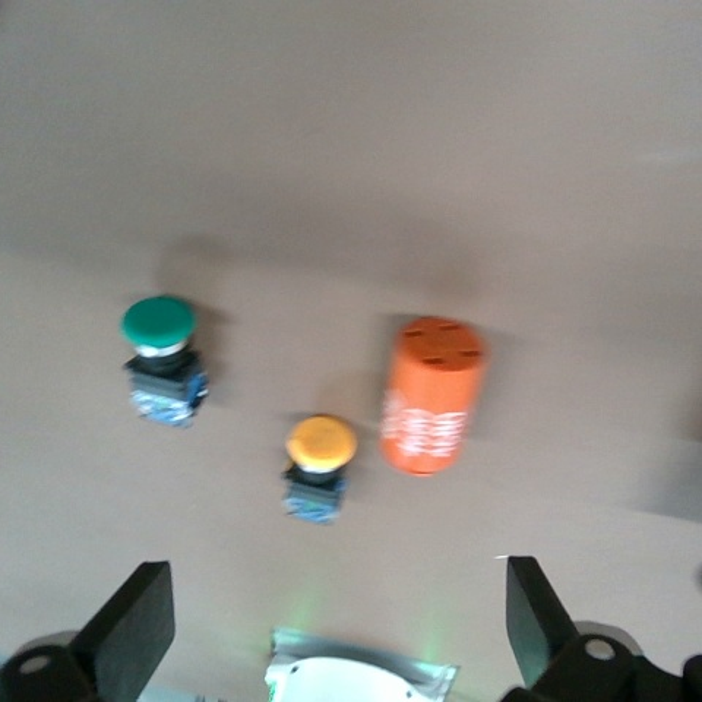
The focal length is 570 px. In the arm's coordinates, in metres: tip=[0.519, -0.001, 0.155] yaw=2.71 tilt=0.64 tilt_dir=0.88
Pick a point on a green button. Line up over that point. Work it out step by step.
Green button: at (163, 353)
Spot straight below the gripper: (415, 273)
Gap right in the picture ≈ -0.133 m
Gap up in the picture ≈ -0.043 m
Picture right, in the arm's axes = (cos(yaw), sin(yaw)) = (cos(2.71), sin(2.71)) = (-0.908, 0.418)
Picture up, in the arm's axes = (-sin(yaw), cos(yaw)) = (-0.418, -0.908)
Move = gap right * picture right + gap up * picture up = -0.133 * (-0.908, 0.418) + (-0.043) * (-0.418, -0.908) = (0.139, -0.017) m
New position = tip + move = (0.519, -0.001) + (0.139, -0.017) = (0.658, -0.018) m
Distance to move = sqrt(0.139^2 + (-0.017)^2) = 0.140 m
Lined up before the move (within 0.02 m)? 0.140 >= 0.02, so no
